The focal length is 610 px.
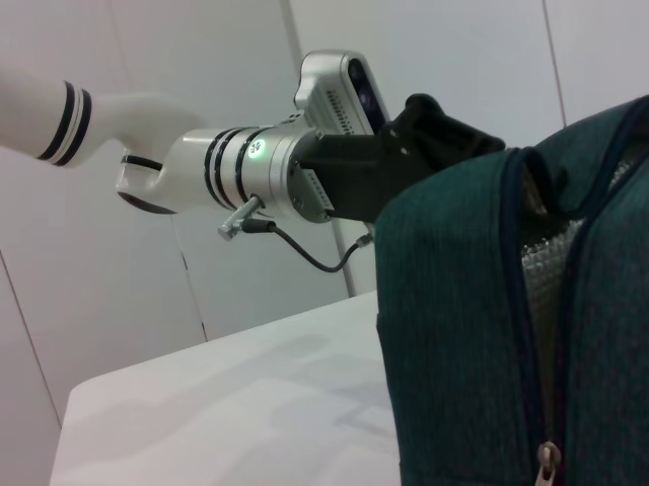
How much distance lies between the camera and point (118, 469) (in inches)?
17.30

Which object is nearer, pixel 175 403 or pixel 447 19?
pixel 175 403

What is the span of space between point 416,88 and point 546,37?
27.4 cm

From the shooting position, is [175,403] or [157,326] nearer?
[175,403]

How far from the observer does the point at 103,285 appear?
4.514 feet

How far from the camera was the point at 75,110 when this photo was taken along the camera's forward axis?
1.328 feet

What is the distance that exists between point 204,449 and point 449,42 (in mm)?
618

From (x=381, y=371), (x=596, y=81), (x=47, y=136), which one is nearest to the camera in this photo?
(x=47, y=136)

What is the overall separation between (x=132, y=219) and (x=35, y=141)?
38.91 inches

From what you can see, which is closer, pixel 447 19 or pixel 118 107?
pixel 118 107

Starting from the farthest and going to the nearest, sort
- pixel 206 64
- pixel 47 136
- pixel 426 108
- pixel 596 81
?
pixel 206 64 > pixel 596 81 > pixel 47 136 > pixel 426 108

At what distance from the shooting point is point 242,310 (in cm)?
144.4

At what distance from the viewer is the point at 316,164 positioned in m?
0.341

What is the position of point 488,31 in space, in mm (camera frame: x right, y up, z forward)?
(191, 260, 752)

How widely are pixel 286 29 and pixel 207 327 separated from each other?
0.693 m

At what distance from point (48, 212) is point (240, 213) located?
1.106 meters

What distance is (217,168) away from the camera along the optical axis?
0.386 m

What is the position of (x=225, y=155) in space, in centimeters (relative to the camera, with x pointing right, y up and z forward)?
(-6.6, 5.6, 38.3)

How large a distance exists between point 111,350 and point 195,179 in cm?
111.8

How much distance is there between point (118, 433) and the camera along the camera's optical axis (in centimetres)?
49.8

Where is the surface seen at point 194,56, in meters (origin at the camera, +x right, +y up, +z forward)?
(-0.287, 0.398, 1.298)

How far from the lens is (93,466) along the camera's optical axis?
1.482 feet

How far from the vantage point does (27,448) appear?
1.385 metres
